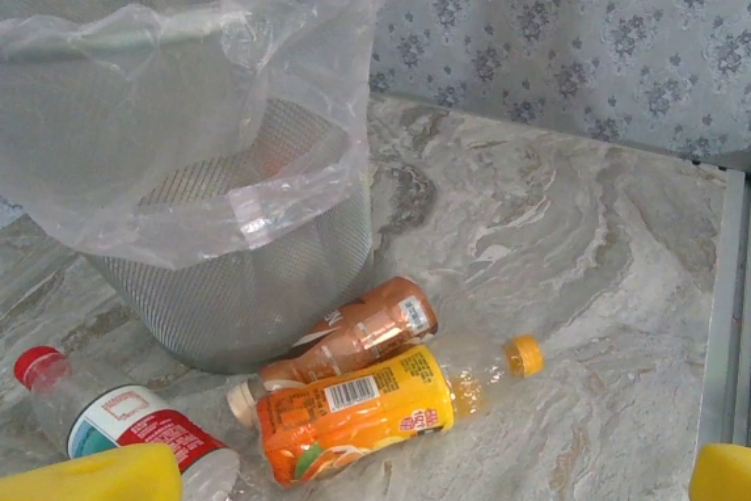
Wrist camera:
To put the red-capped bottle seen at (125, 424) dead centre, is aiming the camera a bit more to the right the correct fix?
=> no
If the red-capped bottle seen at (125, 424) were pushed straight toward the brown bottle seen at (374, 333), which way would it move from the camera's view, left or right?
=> right
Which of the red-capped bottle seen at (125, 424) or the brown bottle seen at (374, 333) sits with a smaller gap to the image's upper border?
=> the brown bottle
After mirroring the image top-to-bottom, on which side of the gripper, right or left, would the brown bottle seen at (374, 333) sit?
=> left
